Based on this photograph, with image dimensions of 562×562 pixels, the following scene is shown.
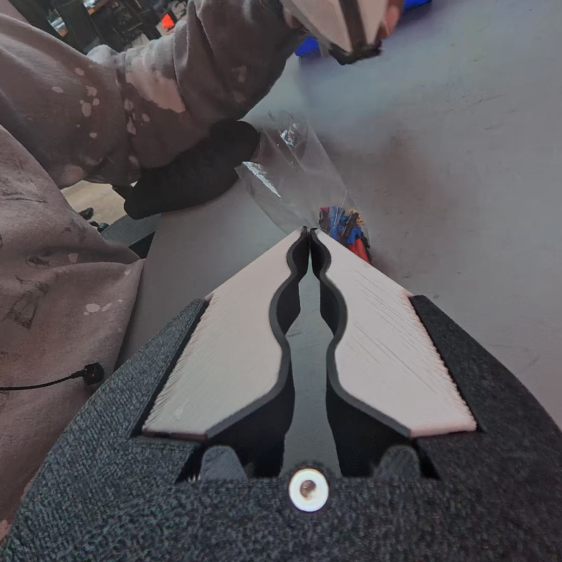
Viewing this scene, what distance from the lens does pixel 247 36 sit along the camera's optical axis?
0.975ft

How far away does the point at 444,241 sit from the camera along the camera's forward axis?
0.197m

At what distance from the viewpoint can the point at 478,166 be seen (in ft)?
0.707

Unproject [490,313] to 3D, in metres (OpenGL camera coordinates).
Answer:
(0.103, -0.016, -0.162)

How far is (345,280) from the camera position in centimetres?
10.1

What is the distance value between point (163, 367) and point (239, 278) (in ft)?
0.116

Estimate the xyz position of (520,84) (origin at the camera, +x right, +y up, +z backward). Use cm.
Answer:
(18.1, 14.8, -23.8)

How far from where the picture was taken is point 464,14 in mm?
335

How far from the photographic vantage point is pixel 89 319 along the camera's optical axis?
11.08 inches

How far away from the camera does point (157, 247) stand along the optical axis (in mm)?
358

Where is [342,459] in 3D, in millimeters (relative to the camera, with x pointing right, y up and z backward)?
(29, -81, -160)

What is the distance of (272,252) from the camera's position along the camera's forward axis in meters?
0.116

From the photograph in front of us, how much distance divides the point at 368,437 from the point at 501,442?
24mm

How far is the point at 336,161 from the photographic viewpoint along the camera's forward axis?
0.978ft

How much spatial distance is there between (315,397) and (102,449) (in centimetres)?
13.3
